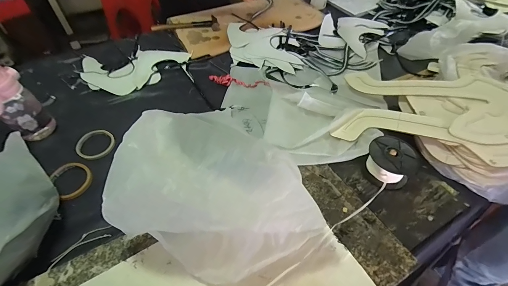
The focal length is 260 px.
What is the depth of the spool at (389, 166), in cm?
54.8
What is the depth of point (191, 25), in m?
0.914
